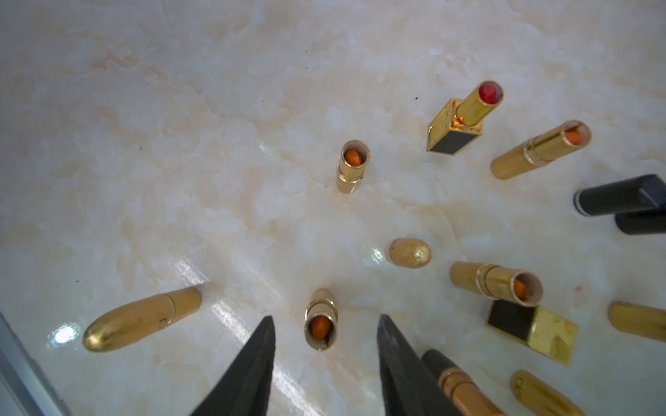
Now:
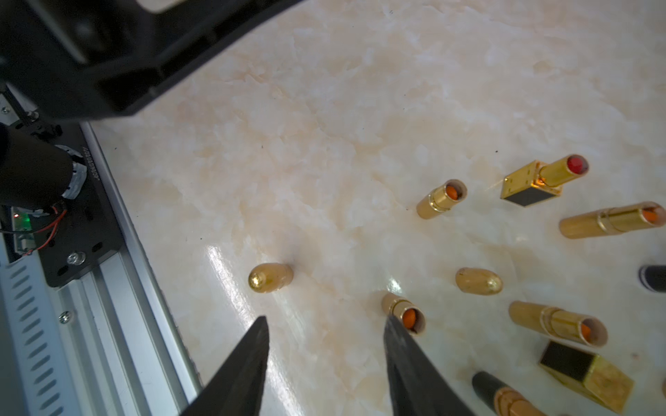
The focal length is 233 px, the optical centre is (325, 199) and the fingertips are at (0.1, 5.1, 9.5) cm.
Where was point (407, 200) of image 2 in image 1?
[325, 175]
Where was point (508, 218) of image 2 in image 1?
[437, 171]
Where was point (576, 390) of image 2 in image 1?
[526, 346]
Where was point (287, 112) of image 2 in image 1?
[166, 98]
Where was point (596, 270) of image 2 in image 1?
[534, 208]
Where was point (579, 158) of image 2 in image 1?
[491, 85]
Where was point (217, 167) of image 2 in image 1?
[86, 187]
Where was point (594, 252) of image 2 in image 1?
[529, 189]
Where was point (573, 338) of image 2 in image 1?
[509, 298]
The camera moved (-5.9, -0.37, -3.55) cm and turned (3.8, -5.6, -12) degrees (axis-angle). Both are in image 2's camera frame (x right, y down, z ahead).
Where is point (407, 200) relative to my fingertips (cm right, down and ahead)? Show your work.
In image 1: (325, 175)
Lens distortion: small
Corrected for the turn = (325, 175) rotated by (-3.8, 5.6, 12) degrees = (351, 193)
Parallax in x = 351 − 407 = -56 px
Pixels from centre = 351 − 325 = 26 px
Depth = (focal length × move right − pixels from centre × move ahead) ÷ parallax = (233 × (-5.9) − 26 × (-3.55)) ÷ (-56) = (-1374.7 − (-92.3)) ÷ (-56) = -1282.4 ÷ (-56) = 22.9 cm
Right of the camera = (x − centre x) × depth ÷ focal length = (407 − 325) × 22.9 ÷ 233 = 8.1 cm
Down from the camera = (y − centre y) × depth ÷ focal length = (200 − 199) × 22.9 ÷ 233 = 0.1 cm
From the fingertips = (right, down, depth) − fingertips = (8.1, 0.1, 22.9) − (0.1, 5.1, 9.5) = (8.0, -5.0, 13.4) cm
Would the fingertips close on that exact spot? no
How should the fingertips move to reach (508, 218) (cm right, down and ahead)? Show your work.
In image 1: (437, 171)
Lens distortion: small
Corrected for the turn = (437, 171) rotated by (-3.8, 5.6, 12) degrees = (468, 213)
Parallax in x = 468 − 508 = -40 px
Pixels from centre = 468 − 325 = 143 px
Depth = (focal length × move right − pixels from centre × move ahead) ÷ parallax = (233 × (-5.9) − 143 × (-3.55)) ÷ (-40) = (-1374.7 − (-507.65)) ÷ (-40) = -867.05 ÷ (-40) = 21.7 cm
Right of the camera ≈ 17.1 cm
Down from the camera ≈ 1.6 cm
From the fingertips = (right, down, depth) − fingertips = (17.1, 1.6, 21.7) − (0.1, 5.1, 9.5) = (17.0, -3.5, 12.2) cm
Would the fingertips close on that exact spot? no
